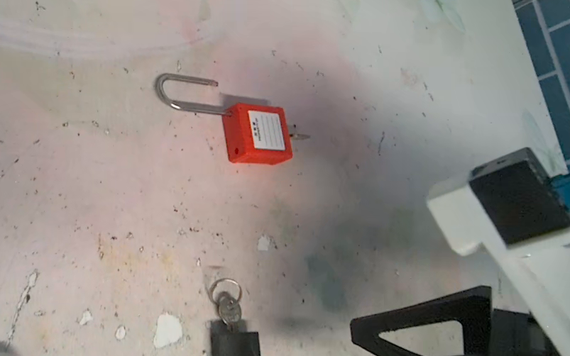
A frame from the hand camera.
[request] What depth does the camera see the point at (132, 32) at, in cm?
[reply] Approximately 32.7 cm.
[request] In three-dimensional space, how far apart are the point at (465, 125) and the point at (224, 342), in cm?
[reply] Approximately 42.2 cm.
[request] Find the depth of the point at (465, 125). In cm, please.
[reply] Approximately 63.3 cm.
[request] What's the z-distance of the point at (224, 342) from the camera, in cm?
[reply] Approximately 31.0 cm.
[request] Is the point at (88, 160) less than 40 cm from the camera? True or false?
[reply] True.
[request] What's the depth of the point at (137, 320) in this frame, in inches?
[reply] Approximately 11.0 in.
